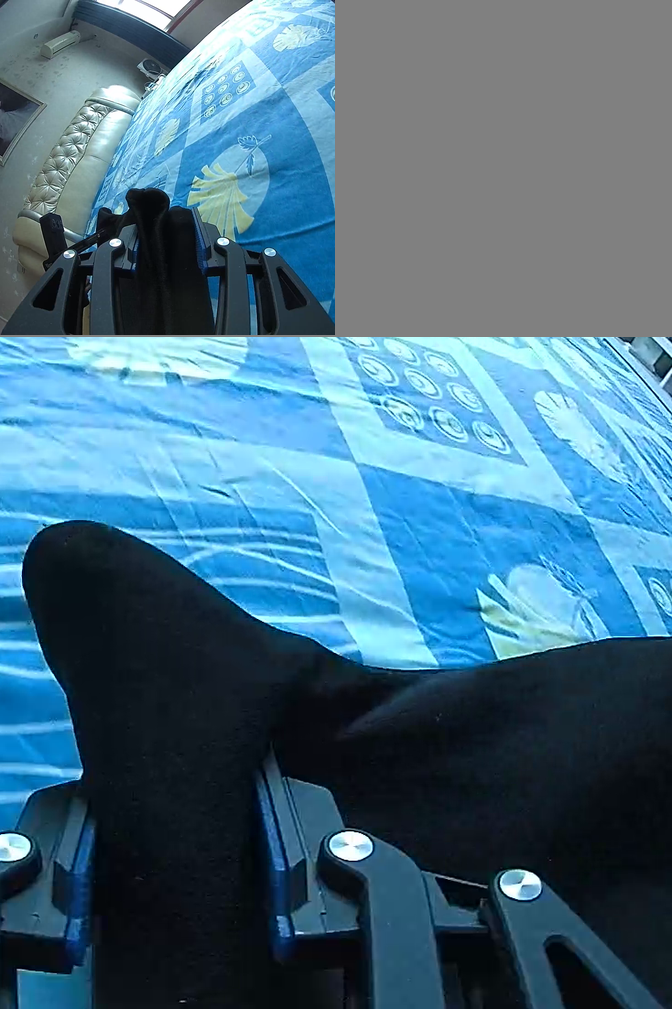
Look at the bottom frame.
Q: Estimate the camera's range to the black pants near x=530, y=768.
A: roughly 16.8 cm
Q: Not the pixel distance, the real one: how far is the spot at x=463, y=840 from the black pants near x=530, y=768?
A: roughly 3.0 cm
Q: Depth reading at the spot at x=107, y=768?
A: roughly 9.8 cm
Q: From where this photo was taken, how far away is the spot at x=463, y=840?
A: roughly 16.1 cm
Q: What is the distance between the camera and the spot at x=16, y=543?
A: roughly 17.2 cm
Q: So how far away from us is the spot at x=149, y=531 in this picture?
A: roughly 20.1 cm
